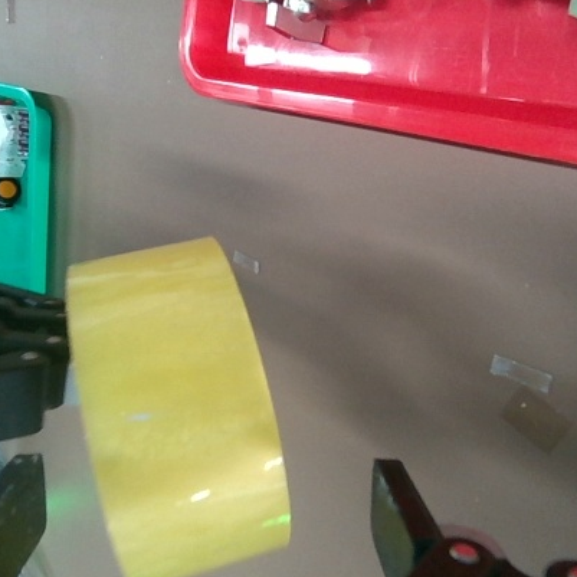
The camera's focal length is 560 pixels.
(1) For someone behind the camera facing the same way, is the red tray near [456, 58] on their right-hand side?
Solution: yes
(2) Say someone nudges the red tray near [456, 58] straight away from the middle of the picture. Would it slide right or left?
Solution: right
